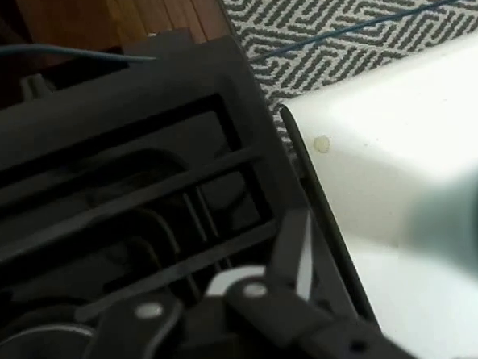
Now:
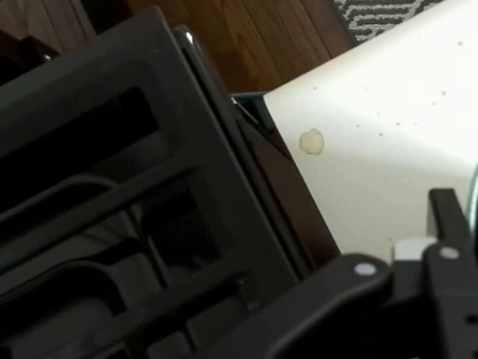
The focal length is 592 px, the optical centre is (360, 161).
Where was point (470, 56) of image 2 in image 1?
[424, 100]
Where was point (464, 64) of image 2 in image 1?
[420, 105]
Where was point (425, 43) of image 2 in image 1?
[398, 86]
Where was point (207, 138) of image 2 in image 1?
[272, 138]
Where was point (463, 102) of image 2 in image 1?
[417, 130]
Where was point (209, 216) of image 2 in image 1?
[270, 191]
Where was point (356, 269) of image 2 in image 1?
on the gripper
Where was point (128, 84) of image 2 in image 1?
[215, 91]
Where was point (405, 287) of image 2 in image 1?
on the gripper
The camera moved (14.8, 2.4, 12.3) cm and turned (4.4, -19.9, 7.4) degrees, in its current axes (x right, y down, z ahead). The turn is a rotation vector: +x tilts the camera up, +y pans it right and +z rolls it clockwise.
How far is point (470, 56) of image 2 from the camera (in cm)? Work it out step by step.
In image 1: (424, 100)
Lens distortion: small
With the camera's turn undone = (424, 100) rotated by (-4.4, 19.9, -7.4) degrees = (641, 119)
Parallax in x = 641 − 470 = 171 px
Pixels from centre = 641 − 360 = 281 px
Depth = (focal length × move right − pixels from centre × move ahead) / parallax = (592 × 14.8 − 281 × 12.3) / 171 = (8761.6 − 3456.3) / 171 = 5305.3 / 171 = 31.0 cm
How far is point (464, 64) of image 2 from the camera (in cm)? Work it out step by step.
In image 1: (420, 105)
Lens distortion: small
With the camera's turn undone = (420, 105) rotated by (-4.4, 19.9, -7.4) degrees = (637, 125)
Parallax in x = 637 − 464 = 173 px
Pixels from centre = 637 − 360 = 277 px
Depth = (focal length × move right − pixels from centre × move ahead) / parallax = (592 × 14.8 − 277 × 12.3) / 173 = (8761.6 − 3407.1) / 173 = 5354.5 / 173 = 31.0 cm
